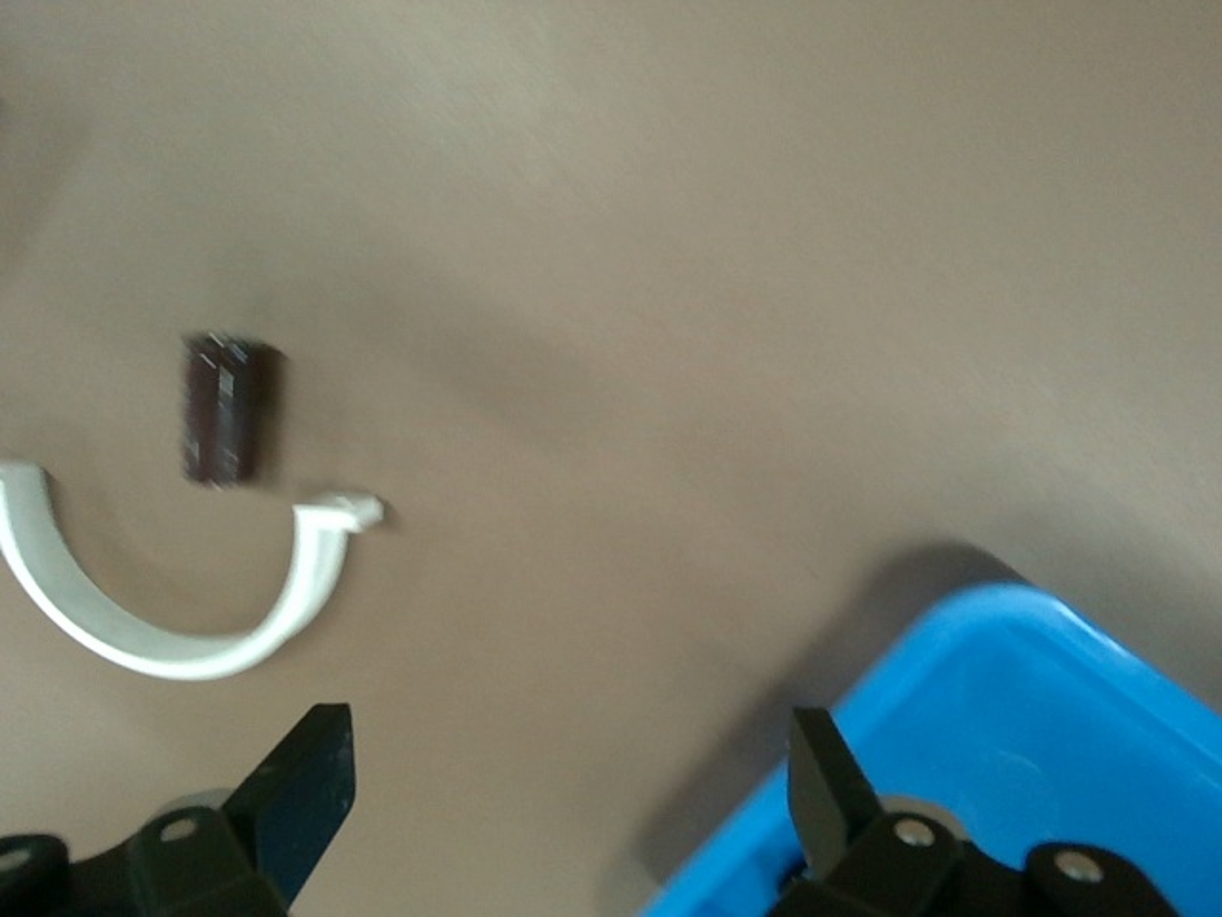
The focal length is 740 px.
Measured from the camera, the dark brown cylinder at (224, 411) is 308 mm away.
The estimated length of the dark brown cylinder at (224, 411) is 63 mm.
